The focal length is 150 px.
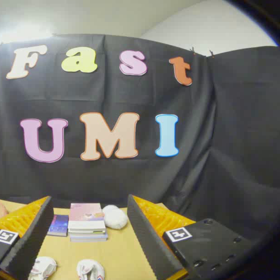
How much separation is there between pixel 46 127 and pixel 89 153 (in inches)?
12.68

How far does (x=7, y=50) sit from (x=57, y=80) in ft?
1.97

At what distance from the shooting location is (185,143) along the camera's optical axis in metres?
1.05

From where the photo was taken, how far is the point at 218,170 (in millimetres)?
1007

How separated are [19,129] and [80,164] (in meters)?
0.47

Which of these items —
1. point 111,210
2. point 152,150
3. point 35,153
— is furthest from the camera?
point 152,150

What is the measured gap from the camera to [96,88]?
0.86m

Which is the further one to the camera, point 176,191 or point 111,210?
point 176,191

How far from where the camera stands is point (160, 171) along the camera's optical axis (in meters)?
1.01

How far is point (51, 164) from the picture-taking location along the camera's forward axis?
0.79m

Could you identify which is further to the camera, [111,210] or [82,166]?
[82,166]

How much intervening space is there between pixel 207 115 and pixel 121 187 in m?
0.91

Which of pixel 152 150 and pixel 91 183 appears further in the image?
pixel 152 150

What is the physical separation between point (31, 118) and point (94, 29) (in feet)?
3.12

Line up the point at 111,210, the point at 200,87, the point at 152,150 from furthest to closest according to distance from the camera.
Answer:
1. the point at 200,87
2. the point at 152,150
3. the point at 111,210

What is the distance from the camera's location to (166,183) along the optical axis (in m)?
1.00

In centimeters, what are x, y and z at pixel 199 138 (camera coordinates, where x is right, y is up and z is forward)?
(46.8, 1.4, 110.2)

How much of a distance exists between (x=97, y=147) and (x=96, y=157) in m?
0.07

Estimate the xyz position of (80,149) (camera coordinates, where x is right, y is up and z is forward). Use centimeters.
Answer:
(-35.1, -6.5, 83.8)

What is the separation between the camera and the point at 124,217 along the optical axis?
612mm

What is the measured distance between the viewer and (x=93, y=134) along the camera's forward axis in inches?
33.90

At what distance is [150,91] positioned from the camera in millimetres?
977

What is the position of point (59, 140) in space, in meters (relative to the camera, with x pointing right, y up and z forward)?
(-0.472, -0.001, 0.794)
